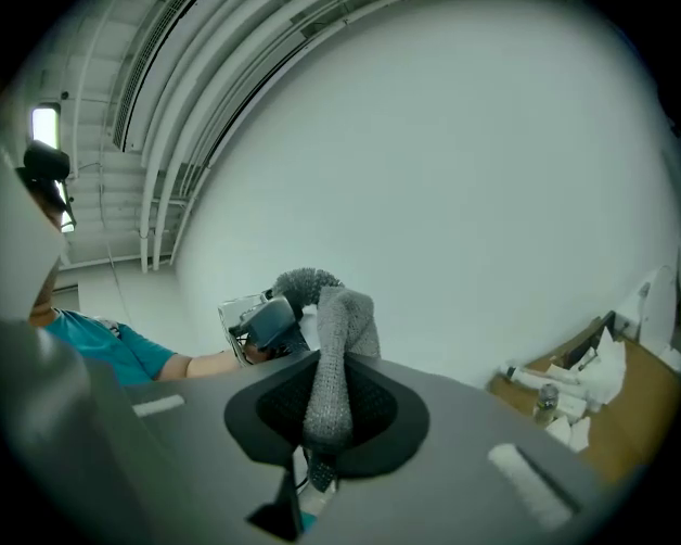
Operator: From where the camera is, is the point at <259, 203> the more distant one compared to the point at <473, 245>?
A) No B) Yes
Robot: B)
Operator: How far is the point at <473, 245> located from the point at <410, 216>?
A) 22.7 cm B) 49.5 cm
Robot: A)
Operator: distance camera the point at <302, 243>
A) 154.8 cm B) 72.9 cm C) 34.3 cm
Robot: B)
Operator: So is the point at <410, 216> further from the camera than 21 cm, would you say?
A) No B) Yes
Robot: B)
